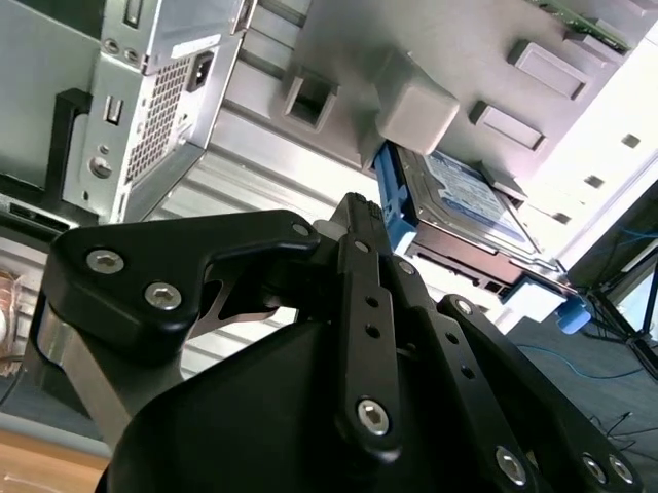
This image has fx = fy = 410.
Question: Which one is deeper in the image, pixel 94,390 or pixel 615,428?
Answer: Pixel 615,428

Question: How far would I have to move to get from pixel 217,97 to pixel 615,428 in a straight line in millimetres? A rough figure will do.
Answer: 2224 millimeters

Question: Which of pixel 559,59 and pixel 281,385 is at the front, depth-wise?
Answer: Pixel 281,385

Question: How far from the camera would you say pixel 217,97 is in millimetres? A rough figure will do.
Answer: 310 millimeters

Question: Work out how far pixel 119,159 is from the camera's viewpoint. In millimetres, please. A rough figure will do.
Answer: 165 millimeters

Question: how far away is pixel 204,231 from the camera in this shot
In millimetres, please. A rough figure will do.
Answer: 96 millimeters

